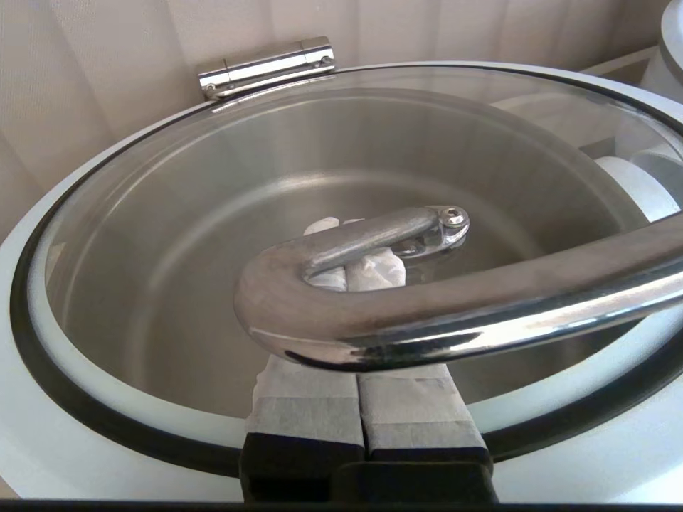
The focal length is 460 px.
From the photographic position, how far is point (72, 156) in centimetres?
38.9

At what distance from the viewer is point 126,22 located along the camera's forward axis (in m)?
0.339

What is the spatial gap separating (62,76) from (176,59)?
89 mm

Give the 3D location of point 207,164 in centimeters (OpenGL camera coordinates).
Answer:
(-10.0, 6.8, -33.6)

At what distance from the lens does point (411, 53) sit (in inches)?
17.56

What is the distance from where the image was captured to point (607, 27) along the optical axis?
51.5cm

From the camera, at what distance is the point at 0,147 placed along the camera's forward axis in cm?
36.1

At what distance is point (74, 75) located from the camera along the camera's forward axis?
34.8cm

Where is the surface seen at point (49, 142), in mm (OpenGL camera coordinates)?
(-250, 97, -374)

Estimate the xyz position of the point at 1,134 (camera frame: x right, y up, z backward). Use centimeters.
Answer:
(-27.9, 10.0, -35.5)

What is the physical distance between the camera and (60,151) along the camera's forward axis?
382mm

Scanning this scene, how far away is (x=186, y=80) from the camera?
38.4cm

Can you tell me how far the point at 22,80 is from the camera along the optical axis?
0.336m
